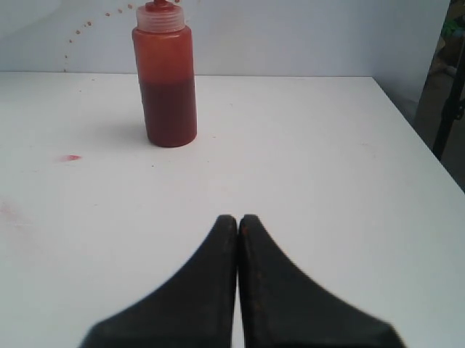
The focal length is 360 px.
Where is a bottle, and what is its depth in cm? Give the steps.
Position in the image: (162, 36)
Edge pixels: (139, 77), (193, 69)
Apparent size = √((193 − 139)² + (77 − 69)²) = 55 px
Actual size ≈ 6.7 cm
Distance = focal length × actual size ÷ apparent size = 360 × 6.7 ÷ 55 = 43.9 cm
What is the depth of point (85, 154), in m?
0.47
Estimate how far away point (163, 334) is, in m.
0.05
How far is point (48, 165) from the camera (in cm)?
45.1
